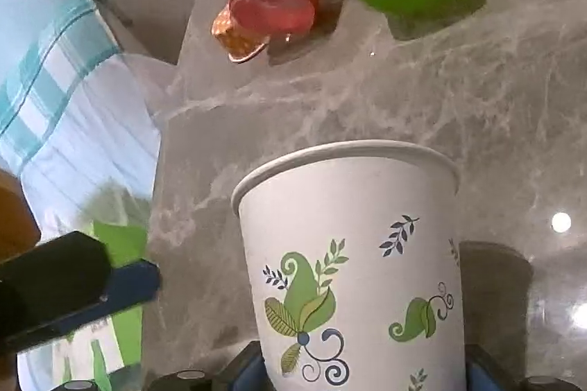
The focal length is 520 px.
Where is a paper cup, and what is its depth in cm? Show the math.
Pixel: (350, 227)
Opposite edges: (255, 314), (460, 294)
Span in pixels = sqrt((460 - 255)^2 + (314 - 294)^2) = 206 px
Physical span: about 4.8 cm
Depth = focal length * physical span / span in pixels = 520 * 4.8 / 206 = 12.1 cm
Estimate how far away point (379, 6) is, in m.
0.242
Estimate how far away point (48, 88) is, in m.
0.725
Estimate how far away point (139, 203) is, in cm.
87.9
